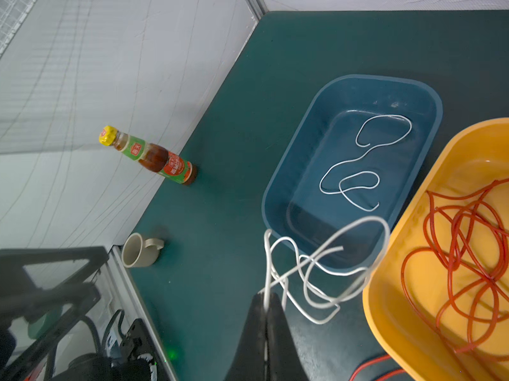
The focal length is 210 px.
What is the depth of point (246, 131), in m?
0.483
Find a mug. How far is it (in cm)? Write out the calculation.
Position in the image: (140, 253)
Edges: (122, 247), (158, 257)
Span in the image = sqrt((158 - 122)^2 + (257 - 247)^2) = 37 px
True span ≈ 8.0 cm
Depth = focal length * true span / span in the image = 210 * 8.0 / 37 = 45.4 cm
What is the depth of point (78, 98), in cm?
41.3
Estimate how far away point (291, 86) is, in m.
0.460
